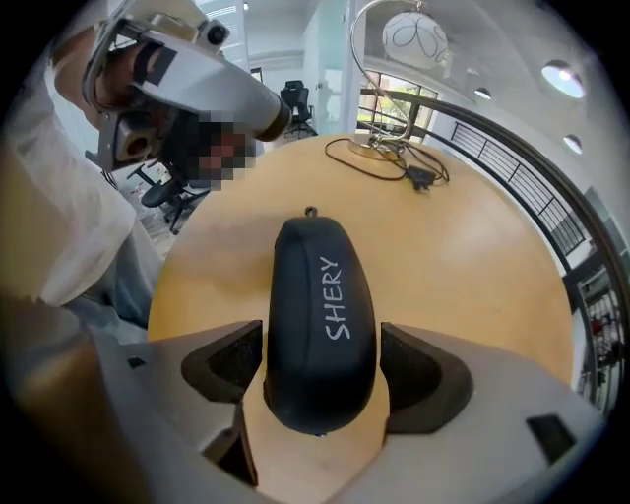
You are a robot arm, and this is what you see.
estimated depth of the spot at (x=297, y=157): 30.8 centimetres
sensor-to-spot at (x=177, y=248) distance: 17.1 centimetres
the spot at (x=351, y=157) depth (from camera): 30.6 centimetres
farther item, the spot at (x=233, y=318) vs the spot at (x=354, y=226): The spot at (x=354, y=226)
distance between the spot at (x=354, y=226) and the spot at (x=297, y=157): 24.1 centimetres
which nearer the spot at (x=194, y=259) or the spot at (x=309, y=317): The spot at (x=309, y=317)
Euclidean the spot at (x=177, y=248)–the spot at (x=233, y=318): 14.9 centimetres
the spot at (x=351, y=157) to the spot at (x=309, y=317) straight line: 35.3 centimetres
